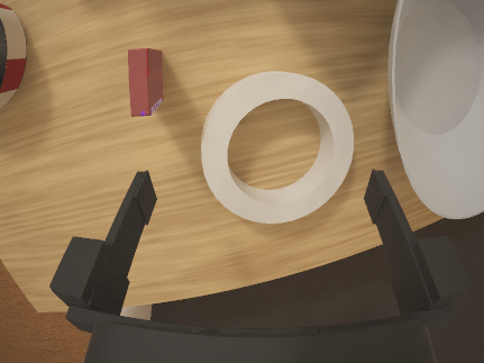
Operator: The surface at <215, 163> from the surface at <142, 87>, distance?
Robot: About 2.9 inches.
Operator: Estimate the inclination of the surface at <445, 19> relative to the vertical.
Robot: About 90 degrees.
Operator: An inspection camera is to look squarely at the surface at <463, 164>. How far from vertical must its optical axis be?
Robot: About 51 degrees.
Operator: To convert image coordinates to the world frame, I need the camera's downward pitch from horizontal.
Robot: About 64 degrees.
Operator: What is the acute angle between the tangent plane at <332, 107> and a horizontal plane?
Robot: About 0 degrees.
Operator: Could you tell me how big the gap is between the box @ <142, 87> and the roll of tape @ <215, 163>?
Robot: About 1.3 inches.
